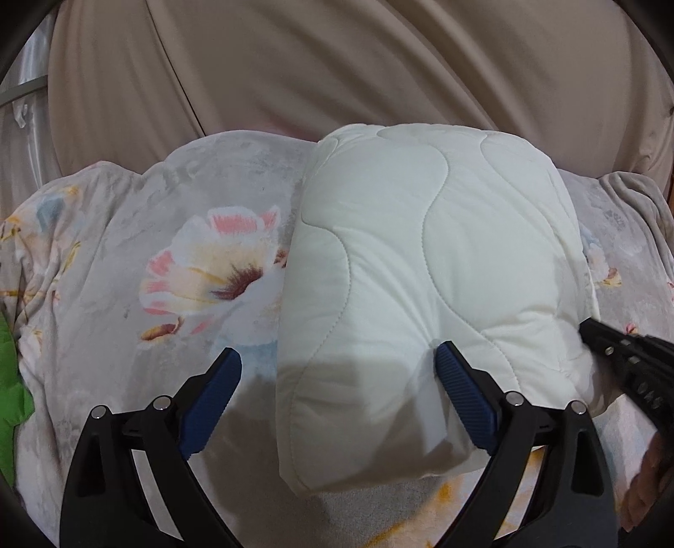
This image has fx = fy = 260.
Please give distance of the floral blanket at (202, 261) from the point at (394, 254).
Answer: 23.1 cm
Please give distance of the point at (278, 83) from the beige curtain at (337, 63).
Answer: 10.0 cm
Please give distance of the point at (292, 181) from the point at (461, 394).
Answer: 34.8 cm
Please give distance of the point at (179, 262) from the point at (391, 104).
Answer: 38.5 cm
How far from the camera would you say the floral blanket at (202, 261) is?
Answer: 26.7 cm
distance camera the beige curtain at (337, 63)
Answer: 29.6 cm
